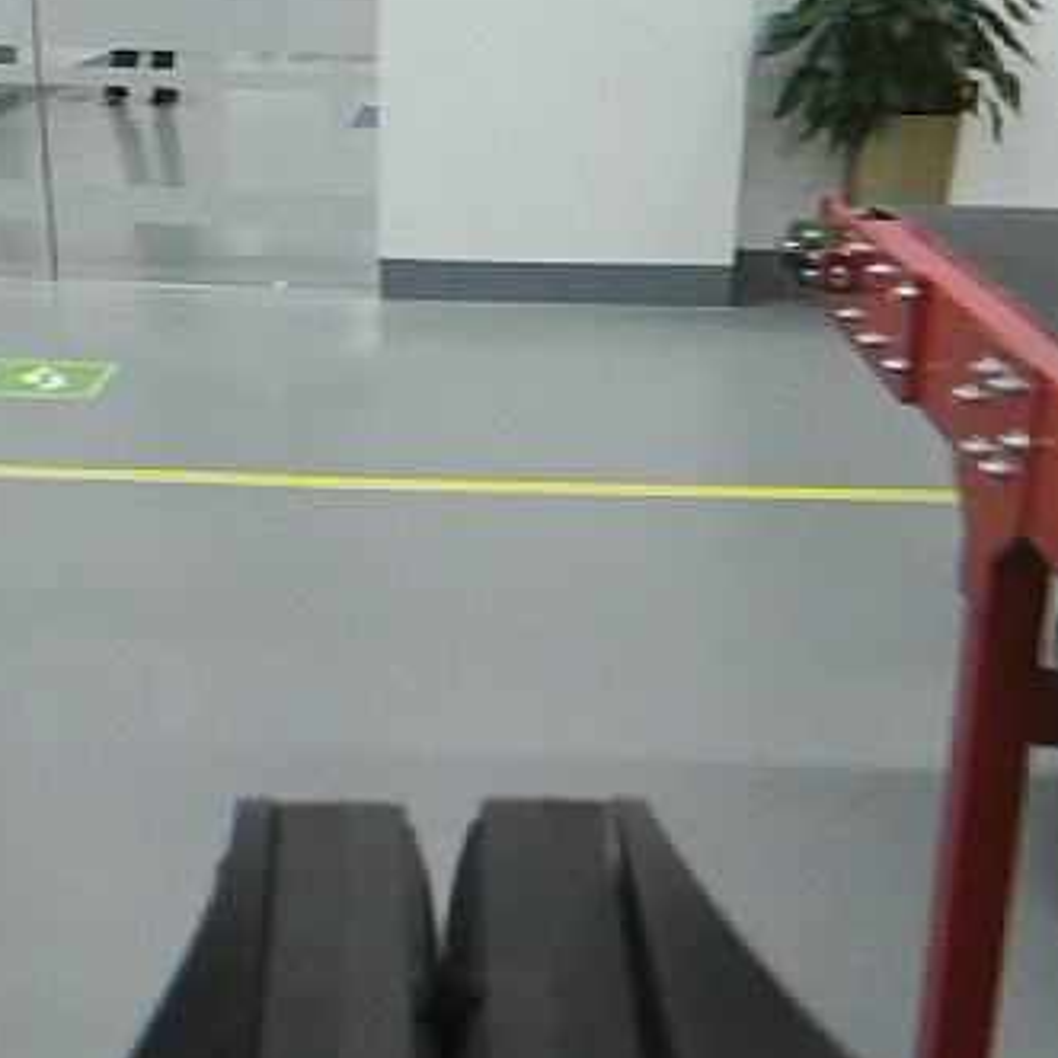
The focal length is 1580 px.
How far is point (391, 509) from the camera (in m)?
2.688
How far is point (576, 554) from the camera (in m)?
2.506
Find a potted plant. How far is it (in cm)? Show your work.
Pixel: (899, 39)
Edges: (759, 49), (1021, 90)
Apparent size = sqrt((1021 - 759)**2 + (90 - 49)**2) = 265 px
Actual size ~ 61.6 cm
Distance from the camera = focal length * actual size / apparent size = 1580 * 61.6 / 265 = 367.3 cm
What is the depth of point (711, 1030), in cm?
9.4
